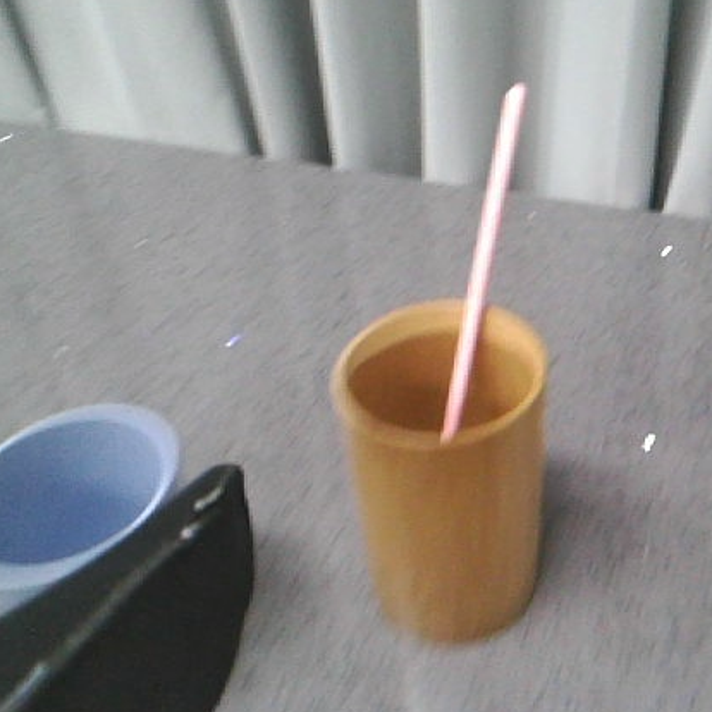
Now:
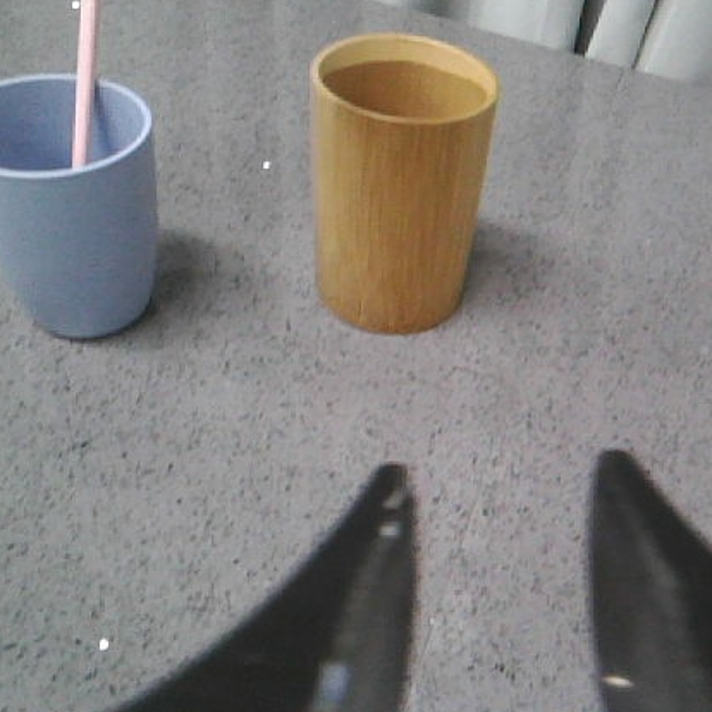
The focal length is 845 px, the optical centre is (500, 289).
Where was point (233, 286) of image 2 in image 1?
[288, 596]
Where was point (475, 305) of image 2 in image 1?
[563, 582]
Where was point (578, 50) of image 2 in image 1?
[656, 206]
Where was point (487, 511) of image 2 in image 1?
out of view
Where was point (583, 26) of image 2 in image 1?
[659, 177]
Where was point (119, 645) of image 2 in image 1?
out of view
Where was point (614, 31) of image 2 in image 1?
[693, 184]
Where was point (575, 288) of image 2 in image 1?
[678, 539]
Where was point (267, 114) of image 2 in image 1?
[329, 347]
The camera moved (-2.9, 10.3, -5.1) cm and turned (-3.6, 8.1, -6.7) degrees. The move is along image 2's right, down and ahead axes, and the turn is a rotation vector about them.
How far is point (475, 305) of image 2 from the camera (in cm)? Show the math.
Same point in image 1: (563, 582)
Lens distortion: small
Corrected for the turn = (563, 582) rotated by (3.6, -8.1, 6.7) degrees = (413, 523)
Disparity in y = 523 − 305 = 218 px
Pixels from centre = 523 − 289 = 234 px
Depth = (focal length × move down − pixels from centre × move ahead) ÷ disparity = (845 × 10.3 − 234 × (-5.1)) ÷ 218 = (8703.5 − (-1193.4)) ÷ 218 = 9896.9 ÷ 218 = 45.4 cm
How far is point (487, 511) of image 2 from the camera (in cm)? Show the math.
Same point in image 1: out of view, so can't triangulate
Estimated depth ≈ 36.5 cm
